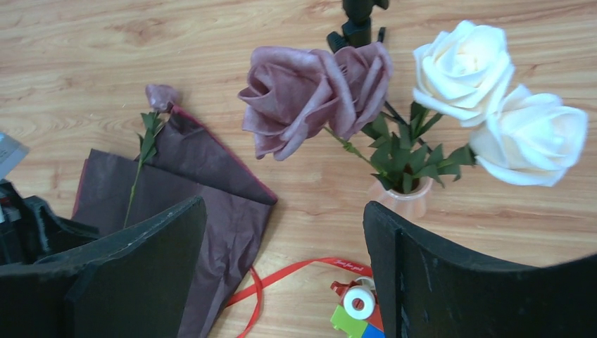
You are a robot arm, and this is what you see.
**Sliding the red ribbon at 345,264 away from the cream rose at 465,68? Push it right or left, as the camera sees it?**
Left

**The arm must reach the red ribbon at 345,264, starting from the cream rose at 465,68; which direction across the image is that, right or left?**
Left

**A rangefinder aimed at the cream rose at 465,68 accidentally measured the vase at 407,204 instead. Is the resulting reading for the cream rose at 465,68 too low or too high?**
Too high

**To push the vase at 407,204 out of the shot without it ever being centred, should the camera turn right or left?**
Left

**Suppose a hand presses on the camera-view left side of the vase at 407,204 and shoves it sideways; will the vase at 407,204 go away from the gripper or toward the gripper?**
Away from the gripper

